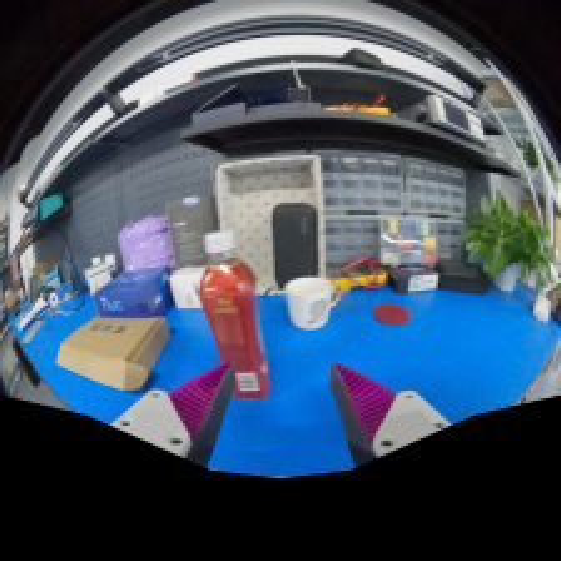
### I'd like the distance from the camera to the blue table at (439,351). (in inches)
11.7 inches

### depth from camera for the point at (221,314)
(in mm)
204 millimetres

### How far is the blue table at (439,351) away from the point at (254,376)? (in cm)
32.0 centimetres

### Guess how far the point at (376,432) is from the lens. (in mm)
63 millimetres

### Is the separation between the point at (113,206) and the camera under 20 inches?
nope

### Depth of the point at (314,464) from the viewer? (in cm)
16.8 centimetres

